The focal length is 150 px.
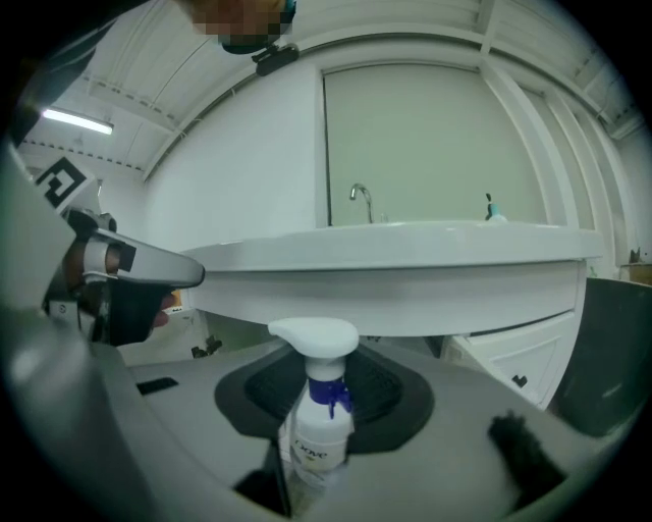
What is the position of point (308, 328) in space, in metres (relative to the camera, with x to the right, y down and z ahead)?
(-0.014, 0.043, 0.094)

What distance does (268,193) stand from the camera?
77.3 cm

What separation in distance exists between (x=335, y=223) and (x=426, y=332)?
0.75 meters

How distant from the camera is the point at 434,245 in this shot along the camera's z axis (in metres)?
0.14

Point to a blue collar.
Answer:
(321, 392)

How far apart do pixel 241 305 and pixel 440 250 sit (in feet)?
1.01

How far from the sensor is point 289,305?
0.22m

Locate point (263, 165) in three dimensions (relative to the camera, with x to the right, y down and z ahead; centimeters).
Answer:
(-40.0, -57.7, 78.9)

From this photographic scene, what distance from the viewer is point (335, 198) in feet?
2.79

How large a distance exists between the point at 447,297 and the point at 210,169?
5.311ft

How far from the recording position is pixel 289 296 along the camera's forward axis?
22.3cm

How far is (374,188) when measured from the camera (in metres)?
0.79

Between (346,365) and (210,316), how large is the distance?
1.495 feet

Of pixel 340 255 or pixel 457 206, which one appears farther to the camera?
pixel 457 206

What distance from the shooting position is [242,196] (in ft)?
2.73

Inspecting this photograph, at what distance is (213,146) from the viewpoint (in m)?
0.98

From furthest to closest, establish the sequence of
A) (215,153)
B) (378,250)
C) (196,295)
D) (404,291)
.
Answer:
(215,153) > (196,295) > (404,291) > (378,250)

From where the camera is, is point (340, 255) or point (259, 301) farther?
point (259, 301)
